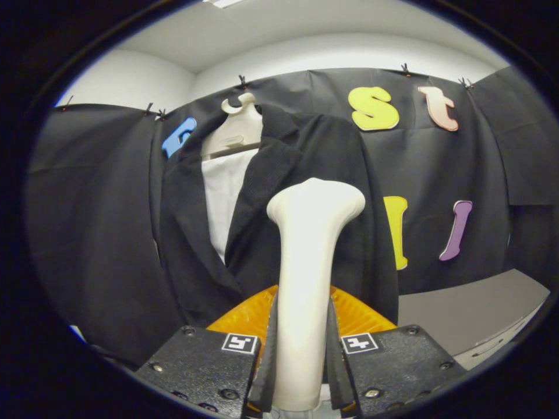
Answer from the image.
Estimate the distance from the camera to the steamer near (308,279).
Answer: 106 millimeters.
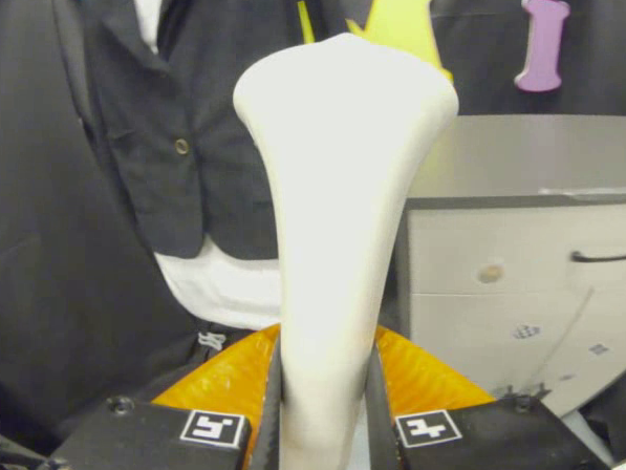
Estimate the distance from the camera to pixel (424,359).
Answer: 109 millimeters.
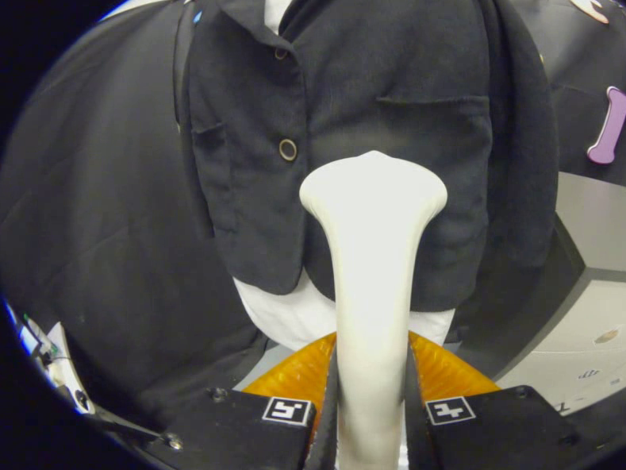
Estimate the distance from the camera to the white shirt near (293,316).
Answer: 356 millimeters.
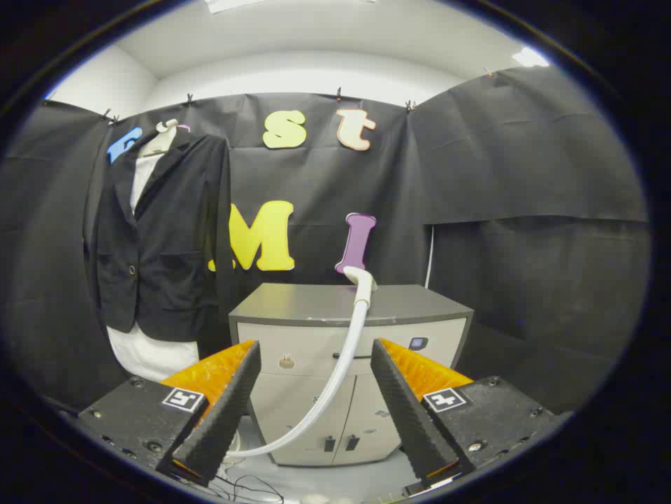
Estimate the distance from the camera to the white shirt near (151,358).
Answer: 354 millimeters.
